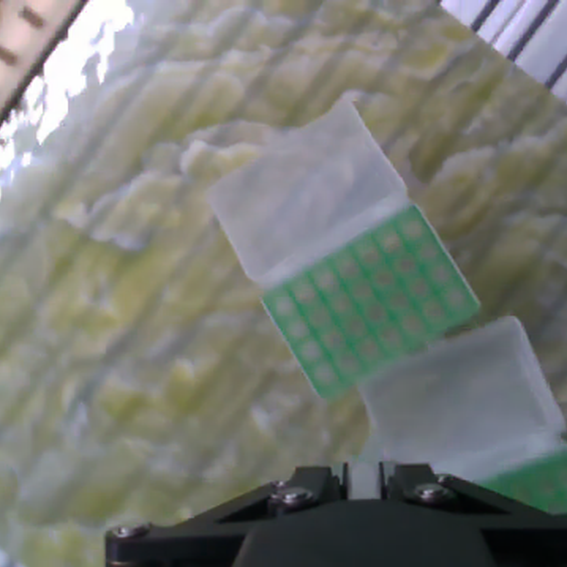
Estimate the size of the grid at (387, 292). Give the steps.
Actual span ≈ 12.2 cm
Endpoints: (293, 350), (448, 256)
Apparent span = sqrt((448 - 293)^2 + (350 - 256)^2) = 181 px
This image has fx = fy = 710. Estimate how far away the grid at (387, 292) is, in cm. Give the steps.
Depth = focal length * actual span / apparent span = 710 * 12.2 / 181 = 47.9 cm
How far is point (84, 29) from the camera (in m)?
0.602
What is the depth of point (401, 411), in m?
0.619
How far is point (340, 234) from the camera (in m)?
0.493
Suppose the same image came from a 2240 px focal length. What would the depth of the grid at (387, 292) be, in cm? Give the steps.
Depth = focal length * actual span / apparent span = 2240 * 12.2 / 181 = 151.0 cm
